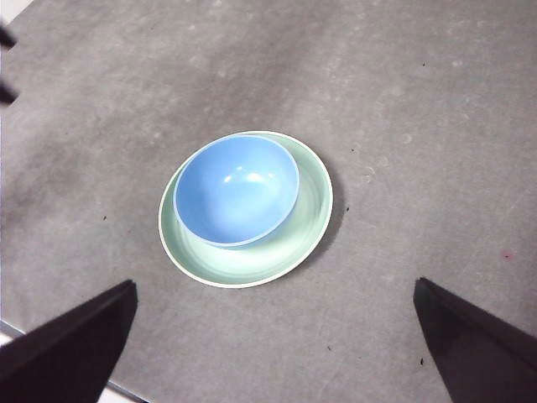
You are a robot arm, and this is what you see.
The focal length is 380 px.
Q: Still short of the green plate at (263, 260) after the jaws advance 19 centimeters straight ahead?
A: yes
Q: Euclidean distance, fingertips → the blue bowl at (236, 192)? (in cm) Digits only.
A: 34.4
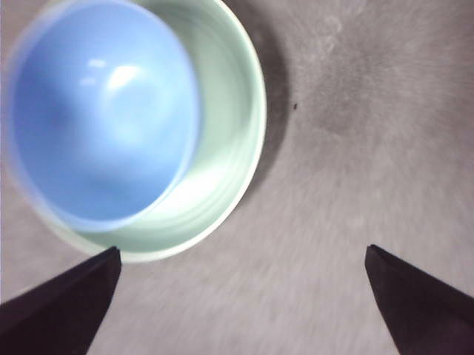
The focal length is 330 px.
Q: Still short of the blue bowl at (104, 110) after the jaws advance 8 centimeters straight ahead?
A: yes
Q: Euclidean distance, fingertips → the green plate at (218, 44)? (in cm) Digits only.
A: 17.0
